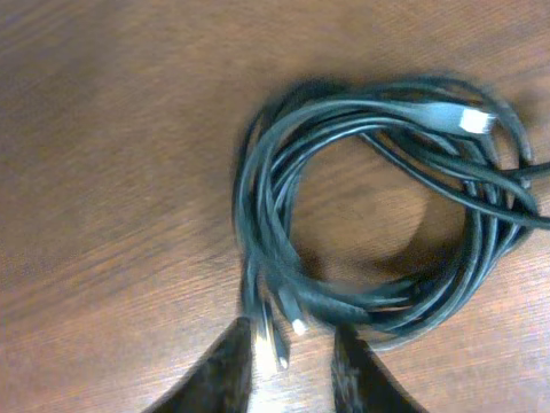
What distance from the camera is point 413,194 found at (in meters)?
0.187

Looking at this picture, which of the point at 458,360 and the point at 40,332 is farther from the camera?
the point at 40,332

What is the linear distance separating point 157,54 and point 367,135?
0.134 meters

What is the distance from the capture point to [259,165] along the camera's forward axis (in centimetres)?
19.0

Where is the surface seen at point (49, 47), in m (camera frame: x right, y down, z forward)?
(-0.144, -0.102, 0.248)

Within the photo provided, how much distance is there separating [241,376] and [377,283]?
0.467 feet

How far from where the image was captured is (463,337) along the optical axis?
0.611 feet

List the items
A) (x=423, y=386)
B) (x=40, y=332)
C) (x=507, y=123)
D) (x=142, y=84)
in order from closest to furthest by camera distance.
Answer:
(x=507, y=123), (x=423, y=386), (x=142, y=84), (x=40, y=332)

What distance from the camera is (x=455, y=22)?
0.570ft

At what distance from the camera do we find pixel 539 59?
16.4 centimetres

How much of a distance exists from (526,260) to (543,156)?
51 millimetres

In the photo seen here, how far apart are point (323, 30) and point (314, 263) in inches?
4.91

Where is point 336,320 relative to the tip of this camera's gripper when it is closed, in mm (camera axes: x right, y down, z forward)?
(26, 25, 96)

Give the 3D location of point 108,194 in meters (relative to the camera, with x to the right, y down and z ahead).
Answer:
(-0.106, -0.008, 0.245)

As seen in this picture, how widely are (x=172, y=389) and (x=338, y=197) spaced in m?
0.165

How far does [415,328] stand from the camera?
18.6 centimetres

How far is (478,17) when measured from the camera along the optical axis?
0.170m

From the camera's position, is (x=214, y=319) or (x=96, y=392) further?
(x=96, y=392)

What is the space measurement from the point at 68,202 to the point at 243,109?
13.7cm

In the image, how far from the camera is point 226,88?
21.3 centimetres

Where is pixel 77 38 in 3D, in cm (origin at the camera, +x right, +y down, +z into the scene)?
(-12.4, -10.5, 24.1)

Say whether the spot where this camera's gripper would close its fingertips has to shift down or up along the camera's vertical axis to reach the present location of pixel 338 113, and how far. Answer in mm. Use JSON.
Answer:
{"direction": "up", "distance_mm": 79}

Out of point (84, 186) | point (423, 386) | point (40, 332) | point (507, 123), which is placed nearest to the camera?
point (507, 123)

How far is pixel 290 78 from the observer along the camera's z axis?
0.661ft

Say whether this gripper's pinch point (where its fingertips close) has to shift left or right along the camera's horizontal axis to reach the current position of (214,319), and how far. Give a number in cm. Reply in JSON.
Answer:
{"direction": "left", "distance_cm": 4.2}

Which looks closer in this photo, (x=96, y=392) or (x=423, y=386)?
(x=423, y=386)

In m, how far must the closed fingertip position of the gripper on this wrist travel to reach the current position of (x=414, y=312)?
0.108
